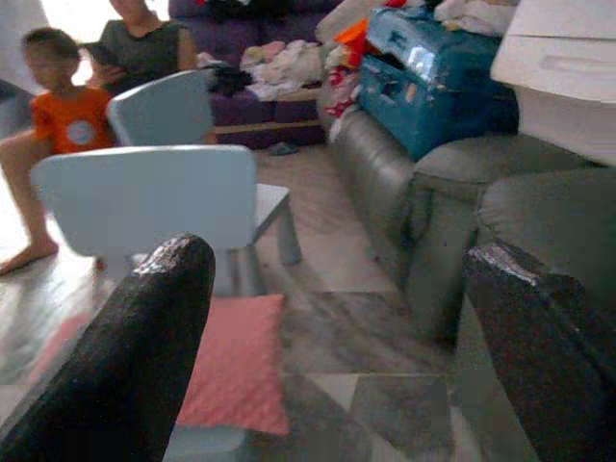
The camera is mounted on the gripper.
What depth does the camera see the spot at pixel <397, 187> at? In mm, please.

928 mm.

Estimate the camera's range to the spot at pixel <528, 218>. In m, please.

0.563 m.

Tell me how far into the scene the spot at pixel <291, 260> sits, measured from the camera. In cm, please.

133.0 cm.

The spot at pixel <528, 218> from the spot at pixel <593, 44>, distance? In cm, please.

28.4 cm.

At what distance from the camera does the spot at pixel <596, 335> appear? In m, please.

0.062 m.

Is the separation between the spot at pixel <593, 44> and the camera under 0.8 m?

Yes.

